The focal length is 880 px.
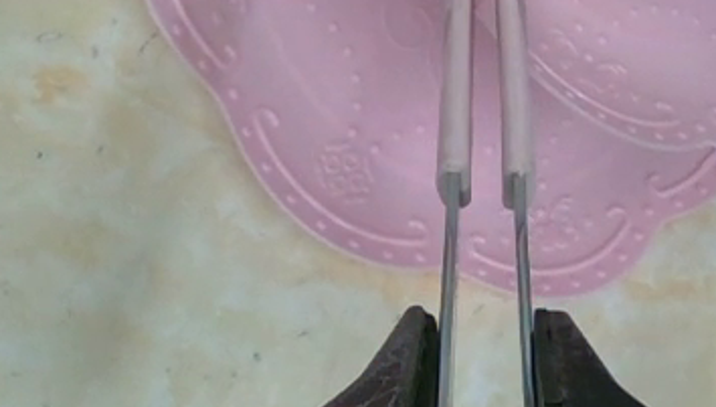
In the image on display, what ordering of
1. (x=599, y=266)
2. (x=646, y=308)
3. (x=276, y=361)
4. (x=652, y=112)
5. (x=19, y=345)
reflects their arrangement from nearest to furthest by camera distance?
(x=652, y=112) → (x=19, y=345) → (x=276, y=361) → (x=599, y=266) → (x=646, y=308)

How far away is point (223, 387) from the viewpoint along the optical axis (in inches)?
11.55

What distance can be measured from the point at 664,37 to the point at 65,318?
0.638 feet

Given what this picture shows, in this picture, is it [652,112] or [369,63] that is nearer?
[652,112]

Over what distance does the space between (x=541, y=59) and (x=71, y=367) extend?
6.64 inches

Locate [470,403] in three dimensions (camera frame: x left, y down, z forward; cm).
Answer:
(-4.2, 7.4, 32.0)

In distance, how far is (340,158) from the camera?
1.006 feet

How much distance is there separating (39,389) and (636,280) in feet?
0.72

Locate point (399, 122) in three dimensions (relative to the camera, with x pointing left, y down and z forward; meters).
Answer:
(-0.016, -0.029, 0.320)

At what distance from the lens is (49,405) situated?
277mm

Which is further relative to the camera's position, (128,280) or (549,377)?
(128,280)

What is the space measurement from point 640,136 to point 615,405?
0.432 ft

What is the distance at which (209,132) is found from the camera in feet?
0.99

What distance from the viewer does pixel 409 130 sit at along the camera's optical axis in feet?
1.05

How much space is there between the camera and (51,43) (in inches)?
11.35

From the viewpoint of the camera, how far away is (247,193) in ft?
0.99

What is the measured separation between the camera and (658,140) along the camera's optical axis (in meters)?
0.22

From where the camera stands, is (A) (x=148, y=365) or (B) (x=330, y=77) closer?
(A) (x=148, y=365)

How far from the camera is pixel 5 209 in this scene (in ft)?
0.92

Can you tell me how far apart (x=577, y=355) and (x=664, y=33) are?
0.15m

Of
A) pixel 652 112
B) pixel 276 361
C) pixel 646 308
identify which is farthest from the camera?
pixel 646 308

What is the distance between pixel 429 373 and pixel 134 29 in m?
0.21

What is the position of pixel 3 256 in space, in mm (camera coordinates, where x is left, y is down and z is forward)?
(101, 15, 278)
